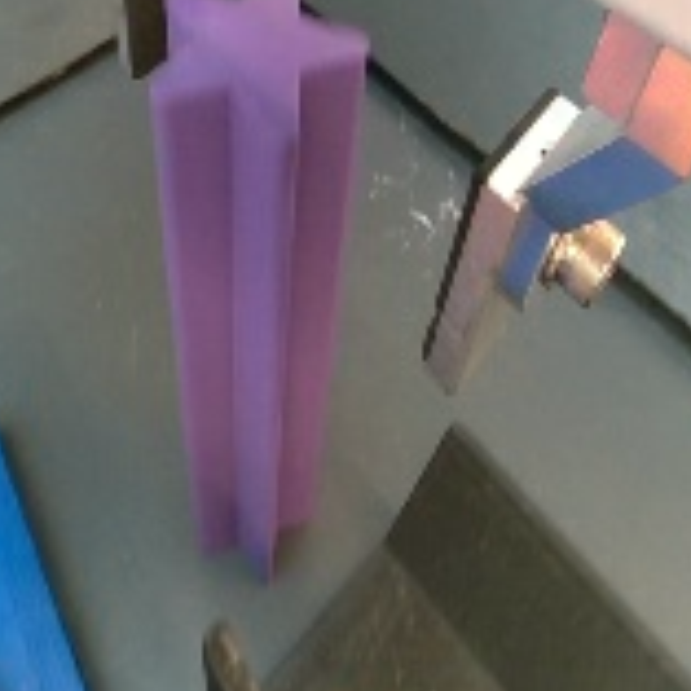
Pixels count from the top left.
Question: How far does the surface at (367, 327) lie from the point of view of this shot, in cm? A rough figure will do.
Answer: It's about 30 cm away.

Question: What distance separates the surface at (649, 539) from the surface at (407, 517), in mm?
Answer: Around 92 mm, point to point.

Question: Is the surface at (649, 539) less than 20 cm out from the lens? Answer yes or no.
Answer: No.

